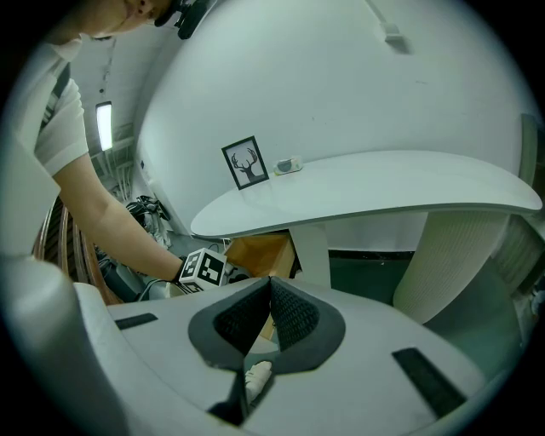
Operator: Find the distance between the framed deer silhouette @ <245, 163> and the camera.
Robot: About 542 millimetres
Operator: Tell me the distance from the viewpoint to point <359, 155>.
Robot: About 482 millimetres
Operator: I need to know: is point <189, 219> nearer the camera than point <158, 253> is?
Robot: No
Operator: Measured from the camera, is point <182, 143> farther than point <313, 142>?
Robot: Yes
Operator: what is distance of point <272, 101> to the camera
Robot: About 569 millimetres
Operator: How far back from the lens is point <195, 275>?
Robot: About 193 millimetres
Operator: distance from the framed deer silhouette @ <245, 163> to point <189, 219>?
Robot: About 1884 millimetres
